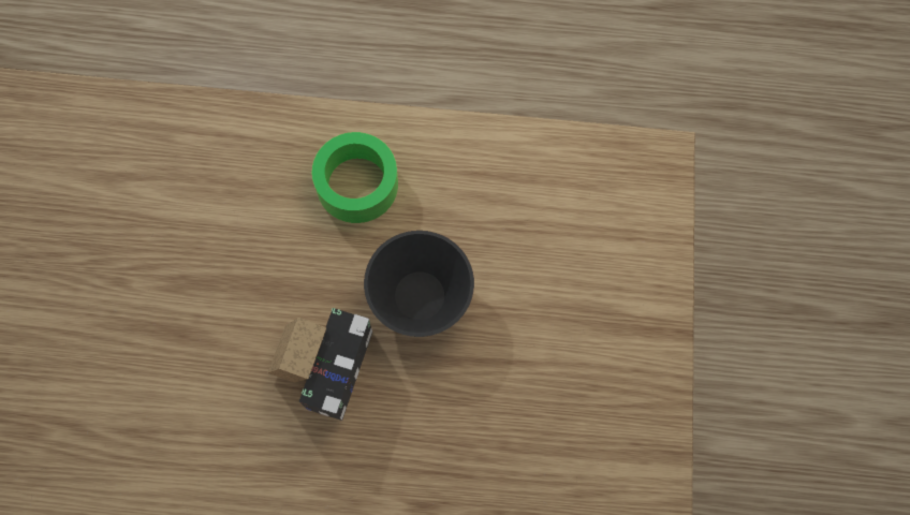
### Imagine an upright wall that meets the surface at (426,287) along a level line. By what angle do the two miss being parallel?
around 90°

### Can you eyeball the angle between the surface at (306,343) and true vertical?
around 70°

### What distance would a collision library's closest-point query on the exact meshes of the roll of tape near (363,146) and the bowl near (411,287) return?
around 5.6 cm

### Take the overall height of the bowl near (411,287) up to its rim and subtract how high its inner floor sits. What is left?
around 6.3 cm

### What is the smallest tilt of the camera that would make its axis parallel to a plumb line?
around 17°

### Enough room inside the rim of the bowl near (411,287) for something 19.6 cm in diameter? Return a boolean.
false

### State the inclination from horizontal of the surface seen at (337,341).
around 0°

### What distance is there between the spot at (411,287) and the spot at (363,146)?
around 19.3 cm

